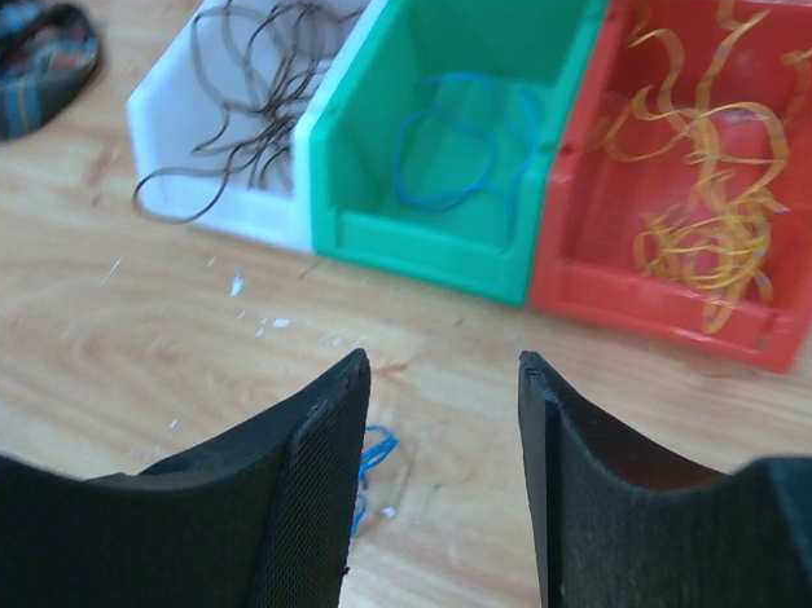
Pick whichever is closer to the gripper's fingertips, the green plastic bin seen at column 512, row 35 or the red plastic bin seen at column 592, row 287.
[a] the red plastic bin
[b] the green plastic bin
a

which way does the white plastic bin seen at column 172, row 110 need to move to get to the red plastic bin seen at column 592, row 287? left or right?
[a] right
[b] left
a

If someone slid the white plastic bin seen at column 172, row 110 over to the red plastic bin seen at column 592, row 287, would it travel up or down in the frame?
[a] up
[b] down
b

